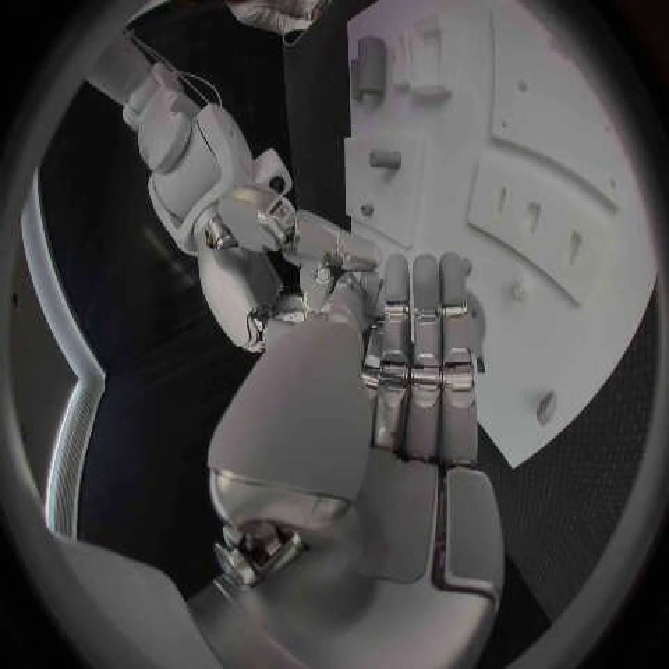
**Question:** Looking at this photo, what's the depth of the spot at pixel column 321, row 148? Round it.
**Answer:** About 32 centimetres from the camera.

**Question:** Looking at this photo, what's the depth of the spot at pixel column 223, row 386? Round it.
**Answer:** About 86 centimetres from the camera.

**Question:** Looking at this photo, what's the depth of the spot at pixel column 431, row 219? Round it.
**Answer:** About 18 centimetres from the camera.

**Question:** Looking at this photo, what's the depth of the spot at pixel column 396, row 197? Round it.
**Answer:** About 20 centimetres from the camera.

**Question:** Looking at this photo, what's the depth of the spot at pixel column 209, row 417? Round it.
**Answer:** About 73 centimetres from the camera.

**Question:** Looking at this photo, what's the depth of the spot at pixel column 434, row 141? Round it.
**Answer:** About 14 centimetres from the camera.

